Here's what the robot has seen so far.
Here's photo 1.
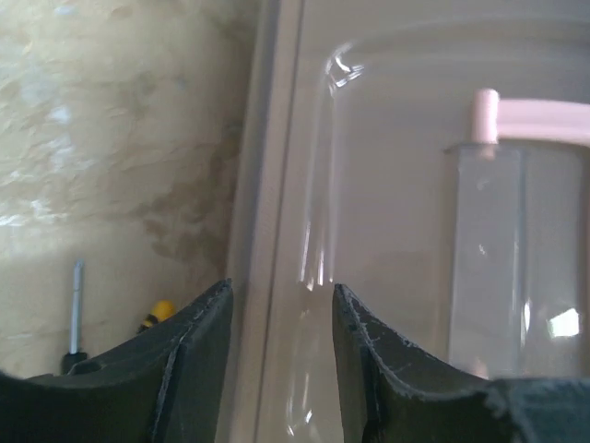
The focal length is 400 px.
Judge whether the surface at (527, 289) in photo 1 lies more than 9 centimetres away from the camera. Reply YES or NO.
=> YES.
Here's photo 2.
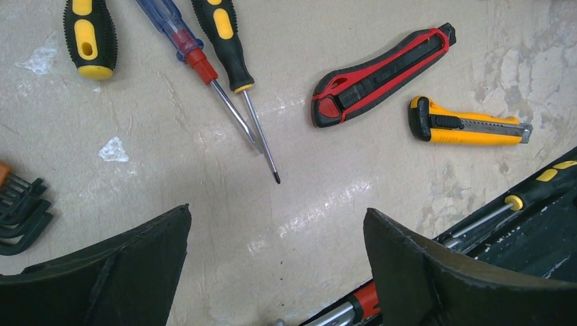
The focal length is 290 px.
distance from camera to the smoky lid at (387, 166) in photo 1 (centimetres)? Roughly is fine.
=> 19
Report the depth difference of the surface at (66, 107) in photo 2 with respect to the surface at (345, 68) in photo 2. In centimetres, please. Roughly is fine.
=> -4
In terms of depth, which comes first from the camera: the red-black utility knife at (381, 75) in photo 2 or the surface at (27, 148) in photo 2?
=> surface at (27, 148) in photo 2
